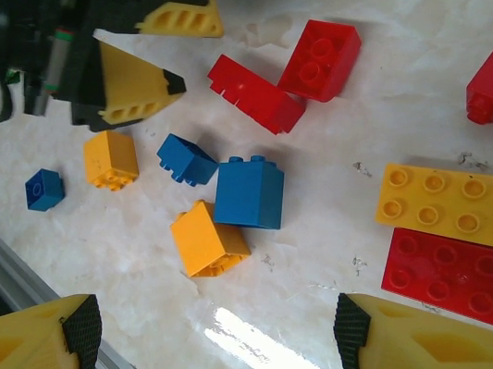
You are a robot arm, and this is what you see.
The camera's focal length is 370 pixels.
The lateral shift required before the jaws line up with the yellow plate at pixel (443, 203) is 4.2 inches right.
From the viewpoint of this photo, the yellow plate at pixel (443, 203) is 6.7 inches away.
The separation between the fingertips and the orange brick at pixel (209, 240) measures 5.2 inches.
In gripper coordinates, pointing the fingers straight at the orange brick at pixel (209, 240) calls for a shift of 0.2 inches left and 2.5 inches down.
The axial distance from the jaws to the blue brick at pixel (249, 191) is 4.8 inches.
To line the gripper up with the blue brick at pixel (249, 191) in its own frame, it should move 0.8 inches right and 1.2 inches down.
